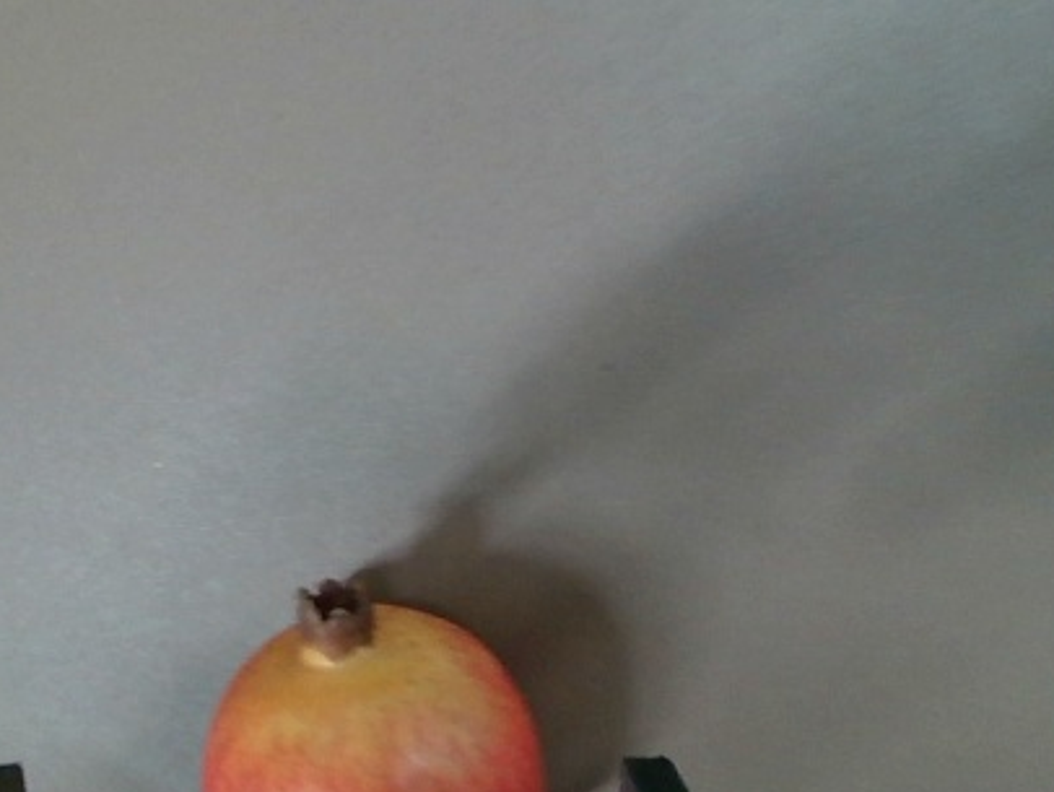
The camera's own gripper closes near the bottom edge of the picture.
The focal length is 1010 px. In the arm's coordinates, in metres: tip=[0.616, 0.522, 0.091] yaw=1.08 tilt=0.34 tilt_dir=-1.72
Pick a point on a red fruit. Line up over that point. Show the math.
Red fruit: at (377, 790)
Spot straight below the gripper: (387, 692)
Error right in the picture ≈ 0.001 m
Error up in the picture ≈ -0.013 m
Picture right, in the arm's axes = (cos(yaw), sin(yaw)) = (cos(1.08), sin(1.08)) = (0.471, 0.882)
Picture up, in the arm's axes = (-sin(yaw), cos(yaw)) = (-0.882, 0.471)
Move = error right * picture right + error up * picture up = 0.001 * (0.471, 0.882) + (-0.013) * (-0.882, 0.471) = (0.012, -0.005) m
New position = tip + move = (0.616, 0.522) + (0.012, -0.005) = (0.628, 0.517) m
Distance to move = sqrt(0.012^2 + (-0.005)^2) = 0.013 m
Lined up already (within 0.02 m)? 0.013 < 0.02, so yes
